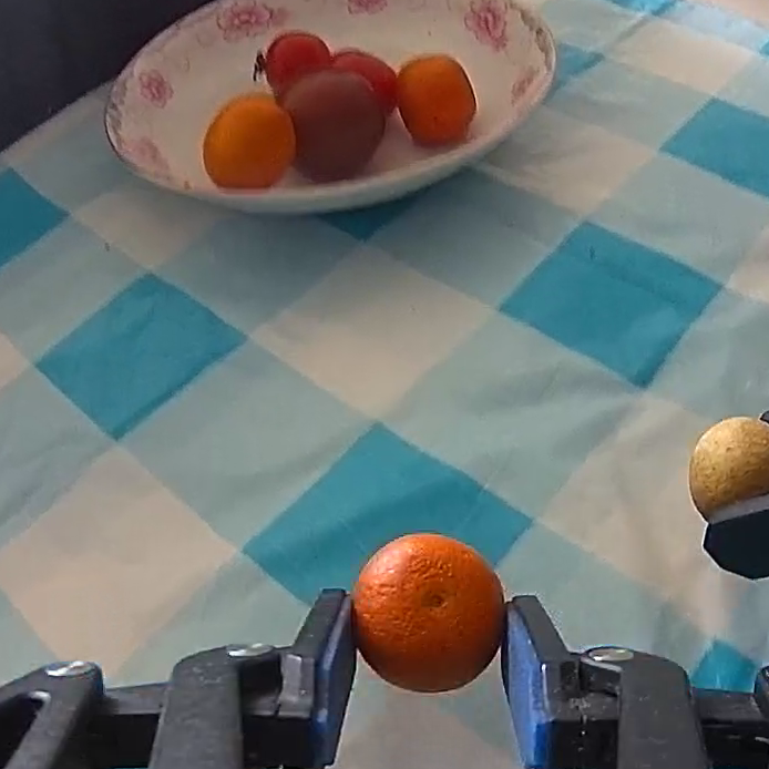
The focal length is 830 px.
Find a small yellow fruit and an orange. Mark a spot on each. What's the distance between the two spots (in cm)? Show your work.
Small yellow fruit: at (744, 458), depth ≈ 17.1 cm
Orange: at (430, 608), depth ≈ 14.0 cm
Gap across the image ≈ 7.3 cm
Depth gap = 17.1 - 14.0 = 3.1 cm
Total distance = √(gap across the image² + depth gap²) = √(7.3² + 3.1²) = 7.9 cm
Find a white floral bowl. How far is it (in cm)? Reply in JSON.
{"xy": [165, 98], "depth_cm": 32.8}
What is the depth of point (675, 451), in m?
0.23
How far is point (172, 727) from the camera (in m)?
0.08
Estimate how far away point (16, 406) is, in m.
0.25
